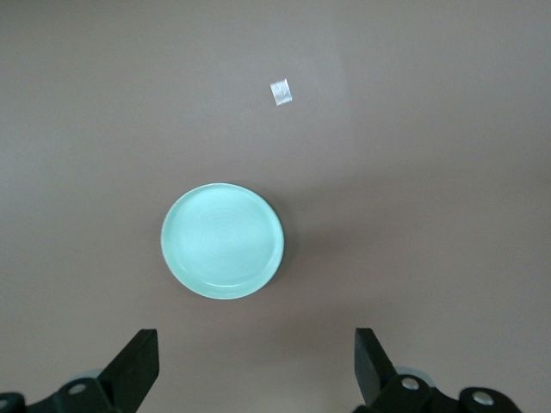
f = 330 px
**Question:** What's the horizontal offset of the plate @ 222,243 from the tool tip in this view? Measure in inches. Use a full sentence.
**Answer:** The left-right offset of the plate @ 222,243 with respect to the end effector is 3.0 inches left.

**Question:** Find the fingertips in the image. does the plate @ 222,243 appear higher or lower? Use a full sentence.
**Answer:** In the image, the plate @ 222,243 appears higher than the fingertips.

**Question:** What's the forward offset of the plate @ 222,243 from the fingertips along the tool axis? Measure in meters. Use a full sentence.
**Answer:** For the fingertips to be even with the plate @ 222,243, the arm must advance 0.354 meters.

